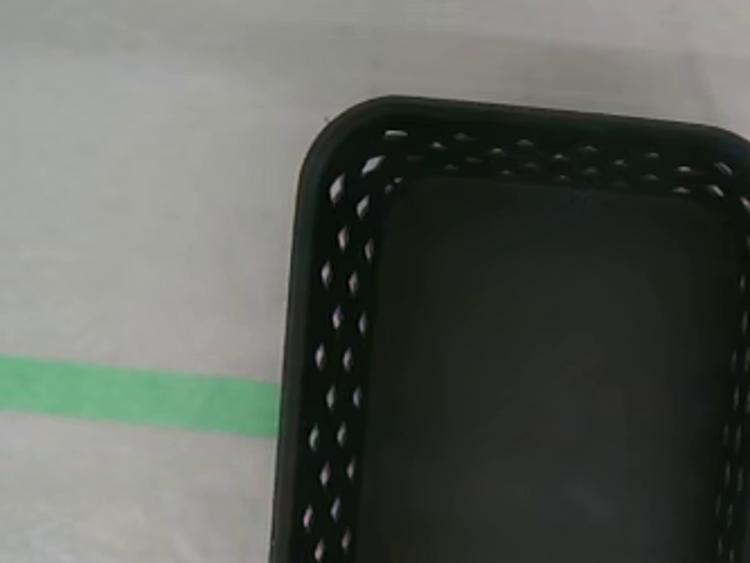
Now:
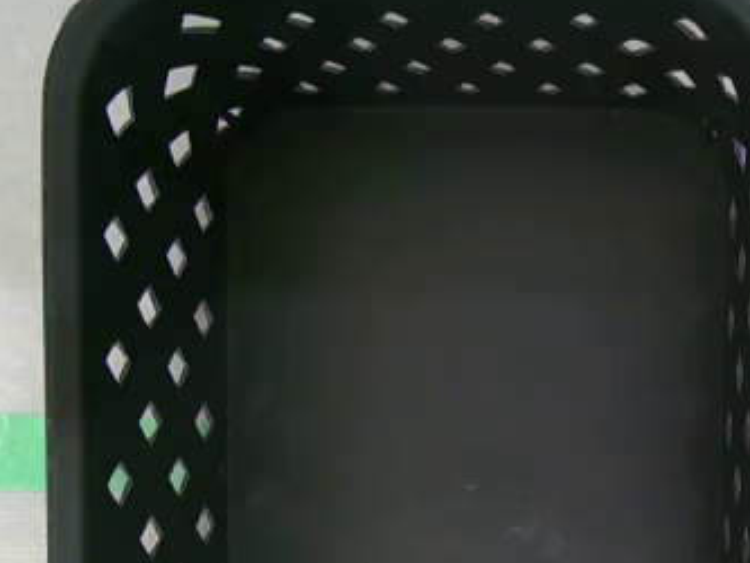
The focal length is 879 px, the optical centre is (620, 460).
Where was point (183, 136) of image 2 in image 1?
[365, 198]
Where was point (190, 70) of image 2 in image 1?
[379, 159]
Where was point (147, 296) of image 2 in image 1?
[337, 310]
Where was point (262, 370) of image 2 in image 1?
[397, 362]
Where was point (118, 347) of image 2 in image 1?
[321, 347]
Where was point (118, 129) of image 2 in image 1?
[334, 200]
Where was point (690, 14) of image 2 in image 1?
[725, 161]
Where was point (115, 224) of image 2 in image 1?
[327, 264]
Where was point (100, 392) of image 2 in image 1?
[310, 377]
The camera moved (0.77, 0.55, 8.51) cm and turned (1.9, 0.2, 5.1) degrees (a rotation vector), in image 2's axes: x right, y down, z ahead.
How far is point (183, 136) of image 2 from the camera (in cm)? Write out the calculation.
Match in image 1: (365, 198)
Lens distortion: small
Without the rotation = (365, 198) rotated by (-1.9, -0.2, -5.1) degrees = (343, 253)
Shift in x = 343 - 183 = 160 px
Pixels from centre = 343 - 620 = -277 px
Depth = (focal length × move right - pixels from centre × move ahead) / shift = (879 × 0.77 - (-277) × 8.51) / 160 = (676.83 - (-2357.27)) / 160 = 3034.1 / 160 = 19.0 cm
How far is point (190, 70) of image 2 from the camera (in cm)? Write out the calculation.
Match in image 1: (379, 159)
Lens distortion: small
Without the rotation = (379, 159) rotated by (-1.9, -0.2, -5.1) degrees = (354, 213)
Shift in x = 354 - 190 = 164 px
Pixels from centre = 354 - 620 = -266 px
Depth = (focal length × move right - pixels from centre × move ahead) / shift = (879 × 0.77 - (-266) × 8.51) / 164 = (676.83 - (-2263.66)) / 164 = 2940.49 / 164 = 17.9 cm
